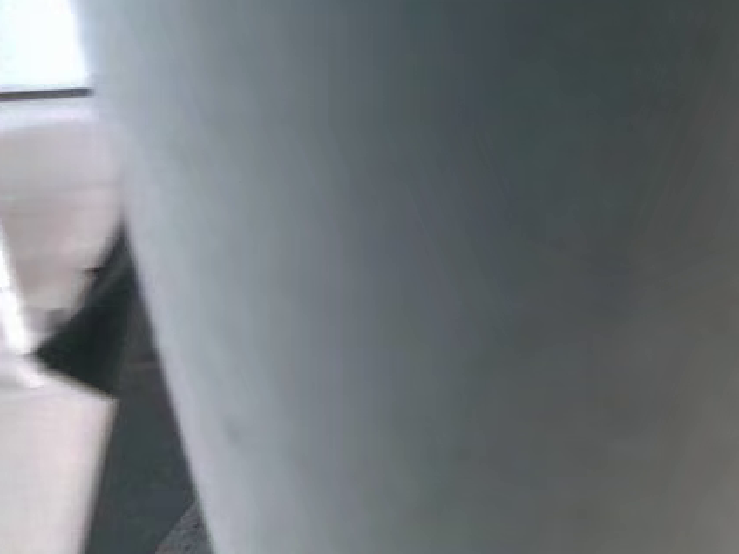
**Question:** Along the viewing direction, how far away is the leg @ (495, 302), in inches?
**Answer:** In this image, the depth of the leg @ (495, 302) is roughly 1.8 in.

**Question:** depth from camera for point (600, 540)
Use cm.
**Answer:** From the viewpoint of this photo, point (600, 540) is 5.1 cm away.

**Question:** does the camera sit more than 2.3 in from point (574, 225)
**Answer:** no

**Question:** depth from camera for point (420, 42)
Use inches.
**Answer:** From where the picture was taken, point (420, 42) is about 1.6 in away.

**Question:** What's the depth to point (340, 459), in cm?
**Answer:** From where the picture was taken, point (340, 459) is about 5.2 cm away.

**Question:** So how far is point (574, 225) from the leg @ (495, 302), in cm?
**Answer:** Straight-line distance, point (574, 225) to the leg @ (495, 302): 0.7 cm.

